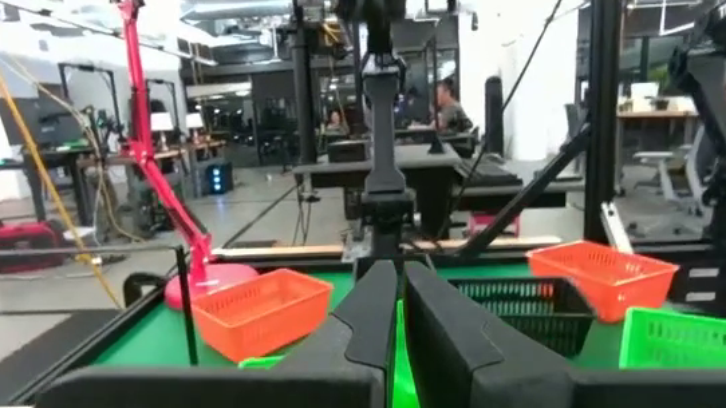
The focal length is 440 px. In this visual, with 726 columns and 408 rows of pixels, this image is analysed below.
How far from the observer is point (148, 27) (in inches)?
162.94

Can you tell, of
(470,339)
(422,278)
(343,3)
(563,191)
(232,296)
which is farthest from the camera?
(563,191)

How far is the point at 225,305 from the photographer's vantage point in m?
0.572

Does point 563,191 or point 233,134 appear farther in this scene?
point 233,134

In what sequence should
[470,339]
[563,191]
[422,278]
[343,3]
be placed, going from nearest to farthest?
[470,339] < [422,278] < [343,3] < [563,191]

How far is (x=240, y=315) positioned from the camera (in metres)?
0.583

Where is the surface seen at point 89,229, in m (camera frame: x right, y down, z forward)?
(-2.423, 0.225, 3.758)

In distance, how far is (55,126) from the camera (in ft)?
11.823

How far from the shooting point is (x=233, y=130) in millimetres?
4461

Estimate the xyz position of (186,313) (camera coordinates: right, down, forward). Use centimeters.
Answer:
(-13.6, 8.5, 33.0)

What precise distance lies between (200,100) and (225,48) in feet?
2.148

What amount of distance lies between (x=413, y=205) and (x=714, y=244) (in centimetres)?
53.9

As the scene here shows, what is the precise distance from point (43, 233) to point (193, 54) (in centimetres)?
220.3

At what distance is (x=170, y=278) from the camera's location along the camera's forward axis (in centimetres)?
69.8

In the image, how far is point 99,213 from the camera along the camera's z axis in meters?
3.833

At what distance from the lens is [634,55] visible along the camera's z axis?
430.6cm

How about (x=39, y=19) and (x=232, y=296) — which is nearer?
(x=232, y=296)

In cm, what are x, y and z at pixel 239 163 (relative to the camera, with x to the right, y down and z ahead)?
(-133.7, -43.2, 465.4)

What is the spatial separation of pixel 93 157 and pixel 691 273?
4.190 meters

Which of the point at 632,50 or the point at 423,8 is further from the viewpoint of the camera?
the point at 632,50

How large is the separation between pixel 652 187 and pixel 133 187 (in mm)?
4758

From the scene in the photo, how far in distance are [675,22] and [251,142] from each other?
4.243 m

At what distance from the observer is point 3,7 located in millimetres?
3874
